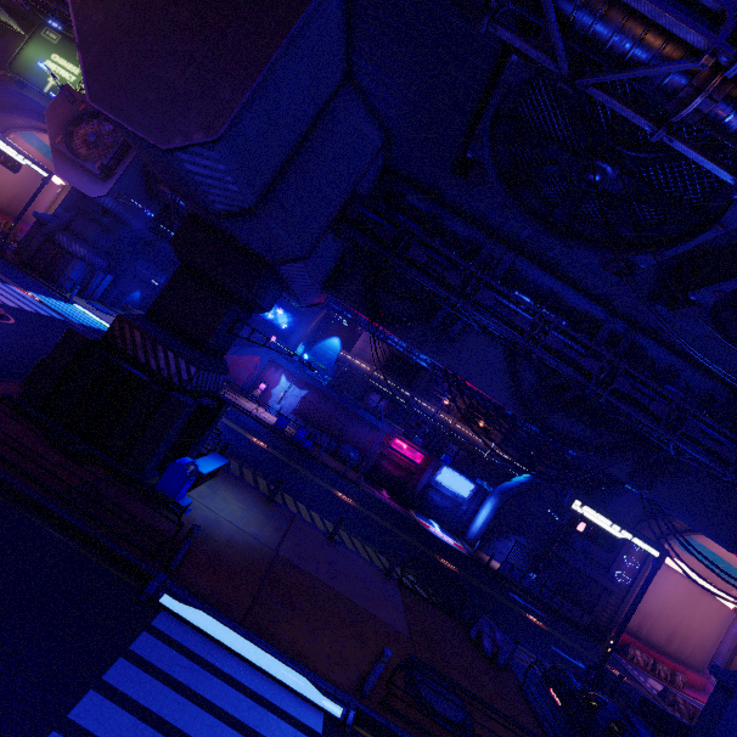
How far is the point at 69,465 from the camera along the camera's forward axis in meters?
9.90

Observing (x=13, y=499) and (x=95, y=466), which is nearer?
(x=13, y=499)

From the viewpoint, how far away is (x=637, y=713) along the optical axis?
17.8 m

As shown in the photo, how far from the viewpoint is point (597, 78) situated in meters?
4.47

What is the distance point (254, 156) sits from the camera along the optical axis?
9.00 m

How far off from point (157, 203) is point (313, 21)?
31.7 m

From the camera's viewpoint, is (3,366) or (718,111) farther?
(3,366)

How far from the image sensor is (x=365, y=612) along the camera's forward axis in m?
11.8

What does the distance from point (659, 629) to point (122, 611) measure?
40.8 m

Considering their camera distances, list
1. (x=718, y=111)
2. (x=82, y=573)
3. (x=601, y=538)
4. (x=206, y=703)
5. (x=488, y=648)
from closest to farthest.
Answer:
(x=718, y=111), (x=206, y=703), (x=82, y=573), (x=488, y=648), (x=601, y=538)

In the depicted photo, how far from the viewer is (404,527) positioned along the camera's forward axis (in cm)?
2581

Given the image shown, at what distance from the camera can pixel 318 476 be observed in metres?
24.8

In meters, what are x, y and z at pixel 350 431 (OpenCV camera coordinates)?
(-1.60, 5.74, 35.40)

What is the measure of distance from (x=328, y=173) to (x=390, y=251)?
2933 mm

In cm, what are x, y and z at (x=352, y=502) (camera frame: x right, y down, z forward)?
(-100, 823, 2366)

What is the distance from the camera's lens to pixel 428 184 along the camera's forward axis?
13.1 metres

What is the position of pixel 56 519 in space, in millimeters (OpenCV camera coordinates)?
(-6523, 3174, 8100)

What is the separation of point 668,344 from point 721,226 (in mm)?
7817

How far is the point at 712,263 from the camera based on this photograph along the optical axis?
348 inches

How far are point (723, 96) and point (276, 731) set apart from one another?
1086cm

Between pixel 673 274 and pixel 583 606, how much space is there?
3005 cm

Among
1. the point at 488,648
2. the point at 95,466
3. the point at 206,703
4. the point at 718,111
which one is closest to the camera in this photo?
the point at 718,111
